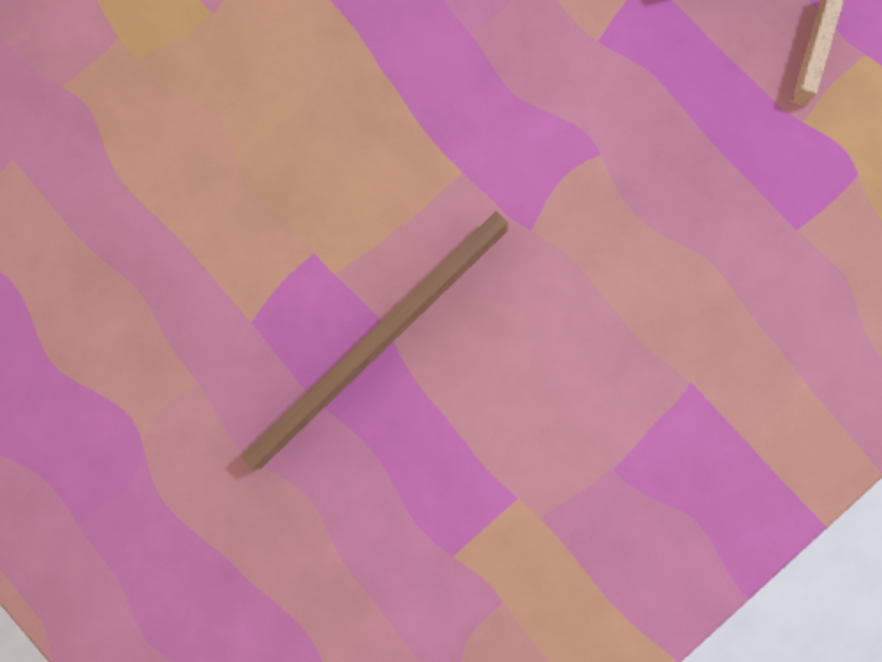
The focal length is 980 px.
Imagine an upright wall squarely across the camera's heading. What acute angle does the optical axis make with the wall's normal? 81 deg
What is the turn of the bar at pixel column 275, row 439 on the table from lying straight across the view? 44 deg
